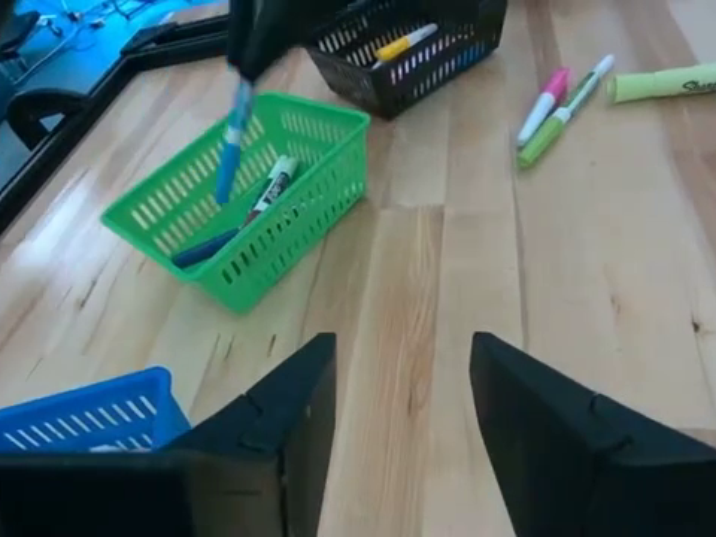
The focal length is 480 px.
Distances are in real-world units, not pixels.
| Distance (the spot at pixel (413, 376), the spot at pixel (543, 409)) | 17.3 centimetres |
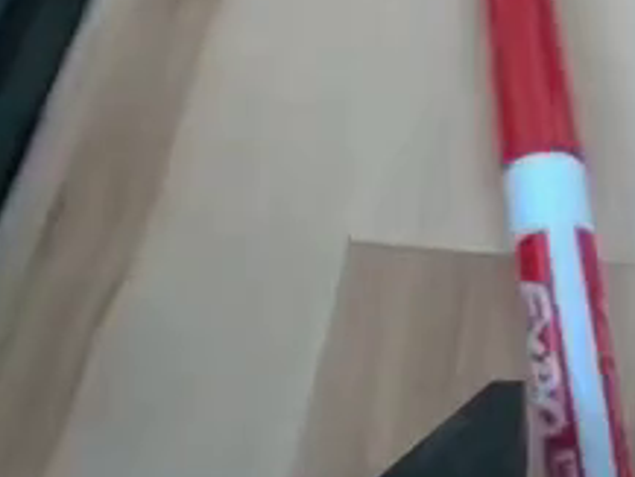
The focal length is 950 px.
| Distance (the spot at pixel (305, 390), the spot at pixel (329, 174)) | 3.3 centimetres |
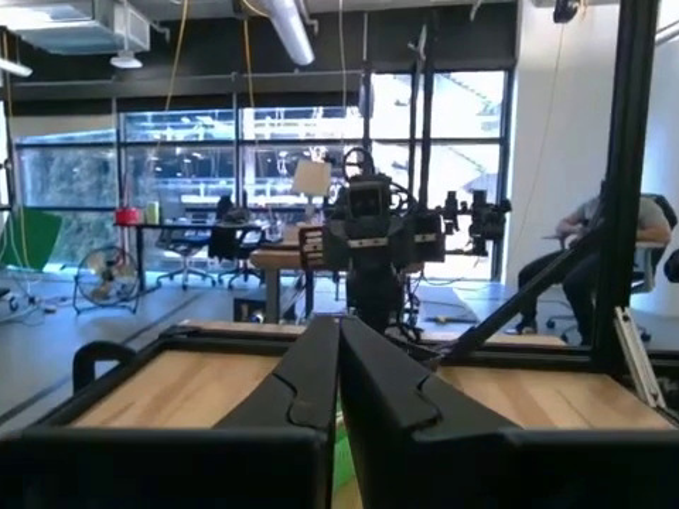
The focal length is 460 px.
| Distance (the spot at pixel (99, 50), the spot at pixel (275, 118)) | 193.1 centimetres |
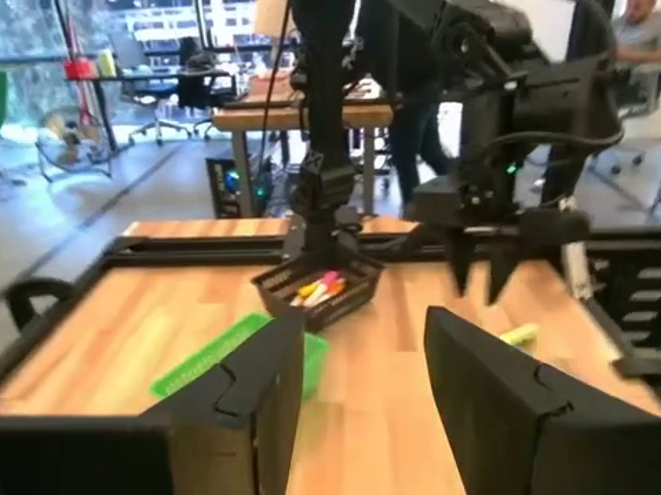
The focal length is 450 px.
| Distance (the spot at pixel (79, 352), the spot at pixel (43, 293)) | 14.7 centimetres |
